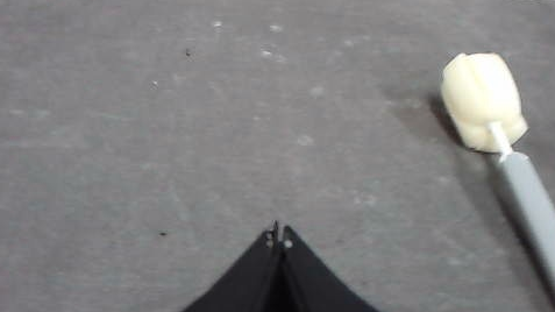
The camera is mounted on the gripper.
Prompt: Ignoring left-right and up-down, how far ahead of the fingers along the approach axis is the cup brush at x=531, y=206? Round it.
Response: 17 cm

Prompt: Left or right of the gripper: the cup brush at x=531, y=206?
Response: Right

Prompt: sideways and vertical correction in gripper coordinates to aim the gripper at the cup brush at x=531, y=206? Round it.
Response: Right 15 cm; down 8 cm

